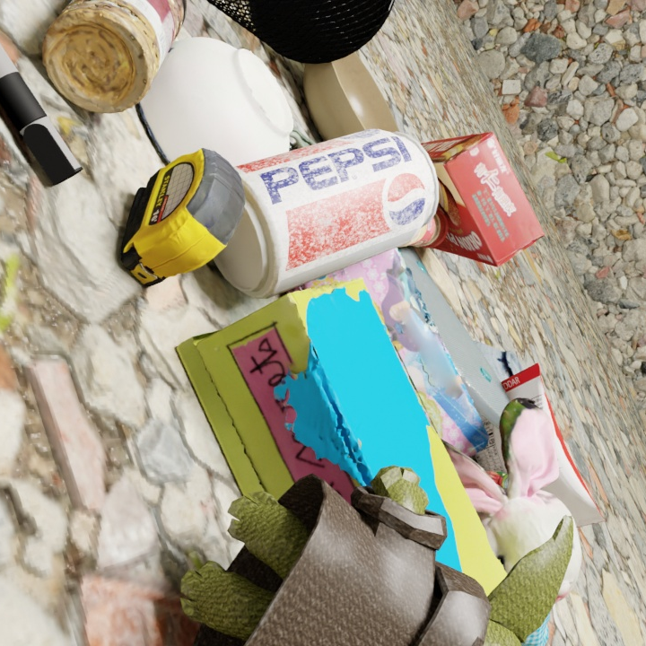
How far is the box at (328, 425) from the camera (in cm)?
46.3
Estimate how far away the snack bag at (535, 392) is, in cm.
75.5
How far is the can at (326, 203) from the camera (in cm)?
51.0
